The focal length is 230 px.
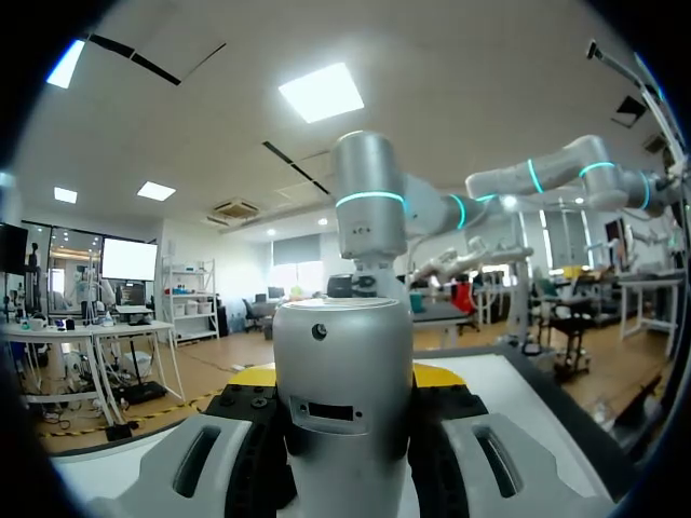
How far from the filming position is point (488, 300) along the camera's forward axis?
411.8 centimetres

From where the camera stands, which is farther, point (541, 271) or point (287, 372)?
point (541, 271)

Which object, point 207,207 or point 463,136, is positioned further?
point 207,207

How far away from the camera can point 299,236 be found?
539.2 cm

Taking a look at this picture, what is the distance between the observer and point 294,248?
17.697 ft

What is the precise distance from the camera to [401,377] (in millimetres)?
71

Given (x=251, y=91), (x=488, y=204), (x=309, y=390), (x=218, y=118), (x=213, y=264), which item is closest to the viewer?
(x=309, y=390)

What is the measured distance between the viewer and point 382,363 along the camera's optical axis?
2.64 inches

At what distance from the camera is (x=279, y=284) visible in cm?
540.2

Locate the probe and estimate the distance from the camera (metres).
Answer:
(343,400), 0.064 metres

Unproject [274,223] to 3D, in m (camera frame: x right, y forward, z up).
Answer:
(-1.631, 4.683, 0.922)

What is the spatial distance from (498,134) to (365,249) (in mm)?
2932

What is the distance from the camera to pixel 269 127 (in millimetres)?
1944

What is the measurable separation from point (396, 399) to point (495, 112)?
2751 mm

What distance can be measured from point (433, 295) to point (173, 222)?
566.8 cm

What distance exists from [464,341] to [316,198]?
344.2 cm

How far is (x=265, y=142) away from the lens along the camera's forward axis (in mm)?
2179

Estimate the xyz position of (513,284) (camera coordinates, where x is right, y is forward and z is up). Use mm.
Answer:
(1579, 1812, -171)
